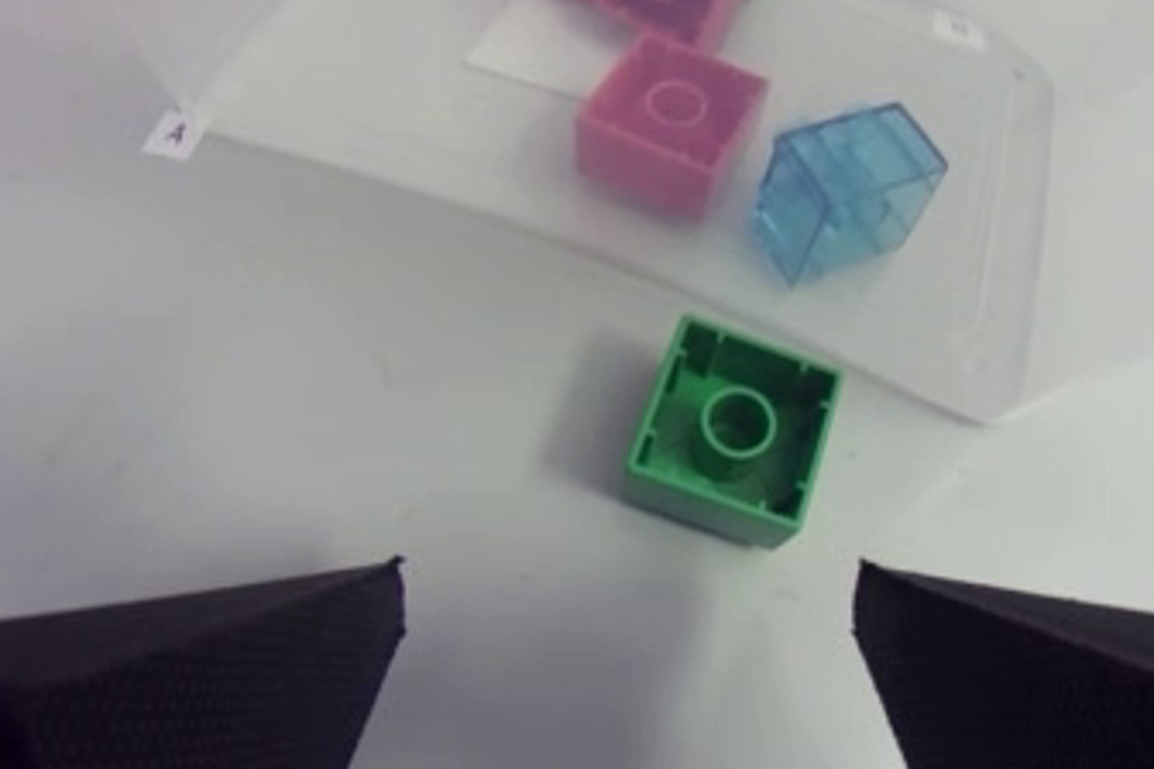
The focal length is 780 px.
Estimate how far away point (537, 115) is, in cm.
18.5
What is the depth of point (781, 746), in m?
0.133
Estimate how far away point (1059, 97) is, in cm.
20.7
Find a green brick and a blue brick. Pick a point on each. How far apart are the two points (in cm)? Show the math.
Green brick: pixel (733, 427), depth ≈ 14.2 cm
Blue brick: pixel (856, 166), depth ≈ 15.0 cm
Gap in the image plane ≈ 5.9 cm
Depth gap = 15.0 − 14.2 = 0.8 cm
Total distance = √(gap in the image plane² + depth gap²) = √(5.9² + 0.8²) = 6.0 cm
